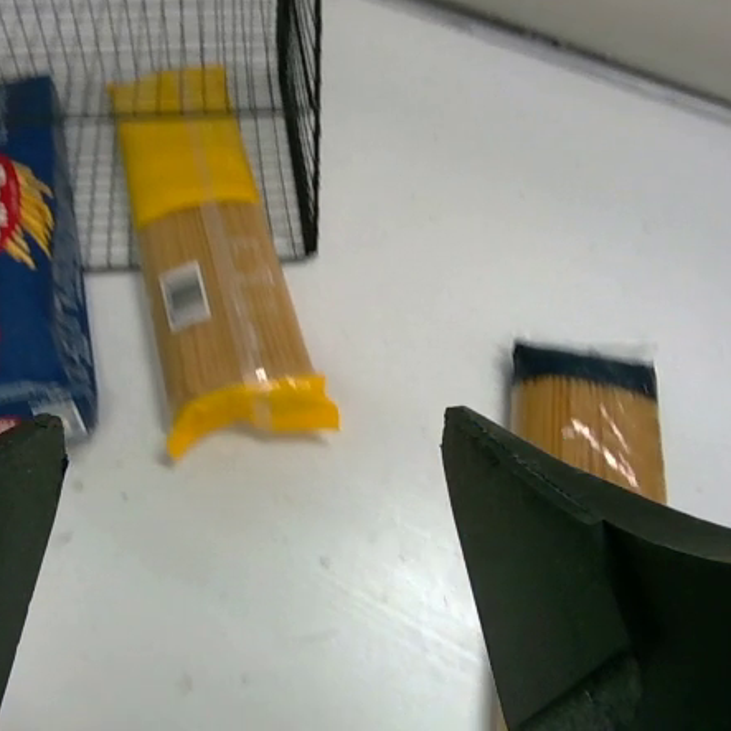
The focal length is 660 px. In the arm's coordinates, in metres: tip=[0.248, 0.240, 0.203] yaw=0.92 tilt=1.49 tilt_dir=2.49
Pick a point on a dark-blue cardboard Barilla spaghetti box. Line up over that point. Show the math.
Dark-blue cardboard Barilla spaghetti box: at (25, 347)
Spot straight below the gripper: (256, 612)
Offset right in the image ≈ -0.112 m
Offset up in the image ≈ 0.108 m
Image right, in the arm's axes = (cos(yaw), sin(yaw)) = (cos(0.92), sin(0.92)) = (0.606, 0.796)
Image up, in the arm's axes = (-sin(yaw), cos(yaw)) = (-0.796, 0.606)
Move = offset right · image right + offset up · image up = -0.112 · (0.606, 0.796) + 0.108 · (-0.796, 0.606) = (-0.154, -0.024) m
Target = tip + move = (0.248, 0.240) + (-0.154, -0.024) = (0.094, 0.216) m
Length of the move = √((-0.154)² + (-0.024)²) = 0.156 m
Already lined up (within 0.02 m)? 0.156 ≥ 0.02, so no
